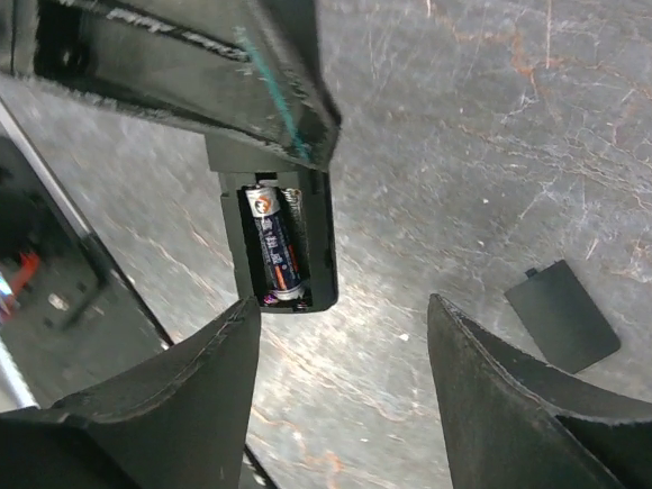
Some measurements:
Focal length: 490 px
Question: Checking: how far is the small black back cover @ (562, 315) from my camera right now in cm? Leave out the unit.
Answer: 26.1

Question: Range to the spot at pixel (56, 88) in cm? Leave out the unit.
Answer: 12.6

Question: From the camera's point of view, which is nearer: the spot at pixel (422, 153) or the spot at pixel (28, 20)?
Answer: spot at pixel (28, 20)

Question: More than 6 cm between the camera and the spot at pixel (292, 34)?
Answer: yes

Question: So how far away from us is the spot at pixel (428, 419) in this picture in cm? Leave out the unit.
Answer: 28.0

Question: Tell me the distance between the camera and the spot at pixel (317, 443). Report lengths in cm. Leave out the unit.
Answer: 30.1

